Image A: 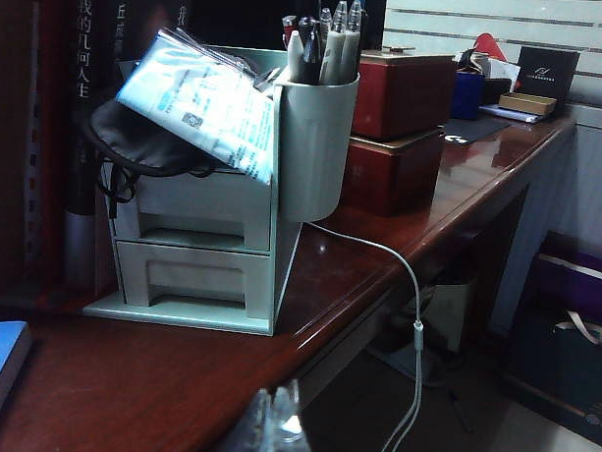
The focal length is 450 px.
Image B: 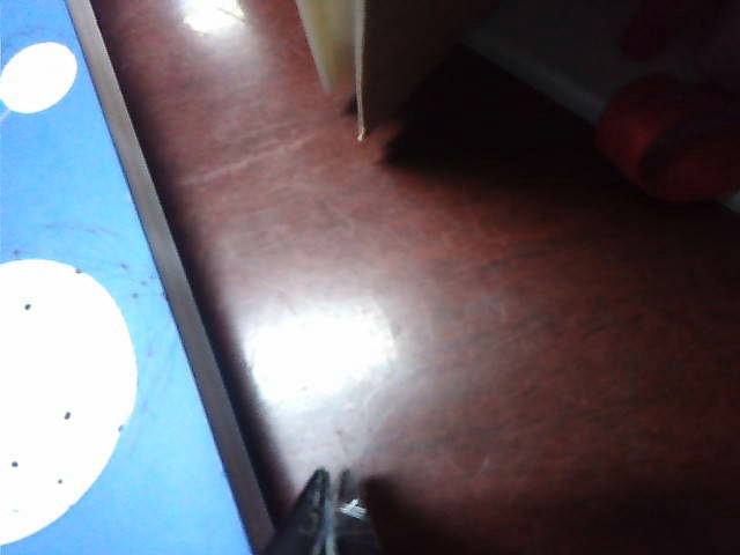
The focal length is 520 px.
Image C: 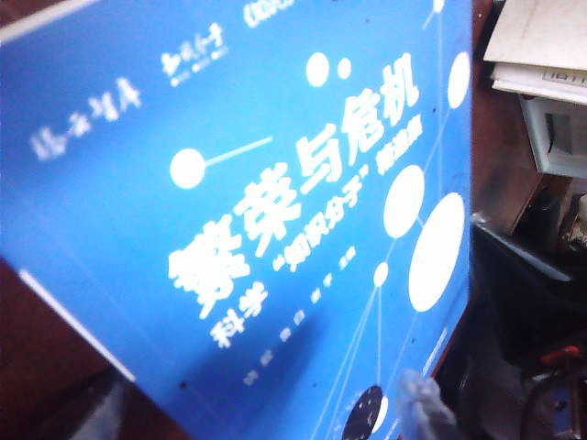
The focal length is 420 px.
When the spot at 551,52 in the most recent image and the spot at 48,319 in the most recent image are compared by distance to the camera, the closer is the spot at 48,319 in the most recent image.
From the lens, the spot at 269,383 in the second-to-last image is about 12.4 centimeters away.
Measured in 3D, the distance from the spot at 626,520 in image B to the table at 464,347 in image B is 4.6 centimeters.
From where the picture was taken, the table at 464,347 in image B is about 12.0 centimeters away.
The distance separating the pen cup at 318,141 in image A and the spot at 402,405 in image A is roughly 116.6 centimeters.
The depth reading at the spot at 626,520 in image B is 10.5 centimeters.
